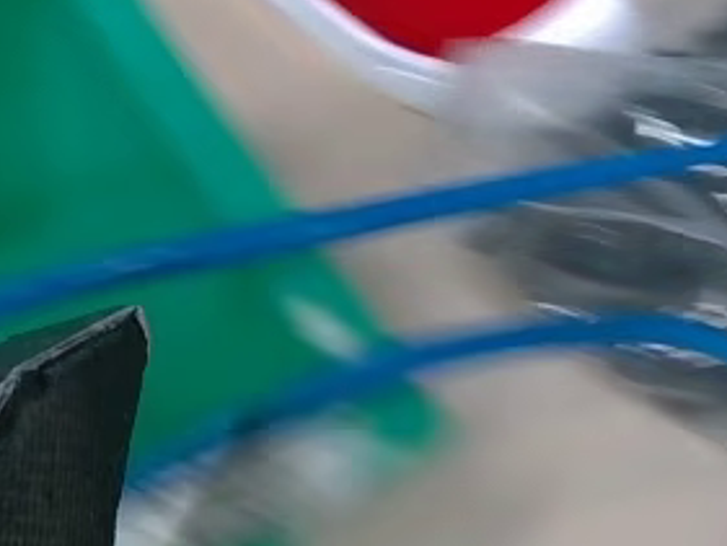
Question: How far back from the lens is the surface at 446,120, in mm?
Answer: 270

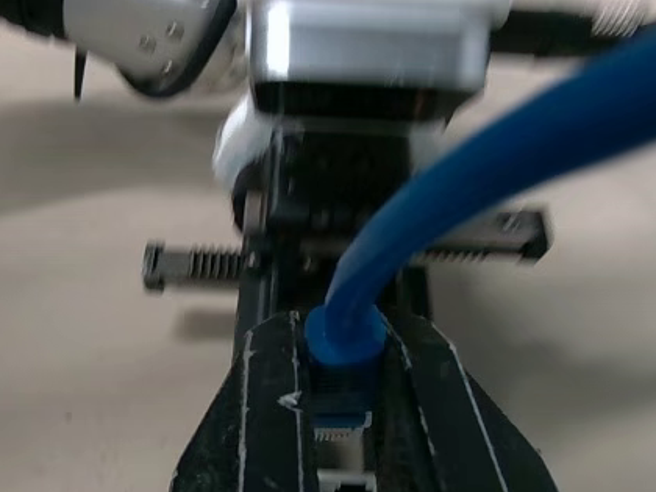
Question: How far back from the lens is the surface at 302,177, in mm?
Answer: 130

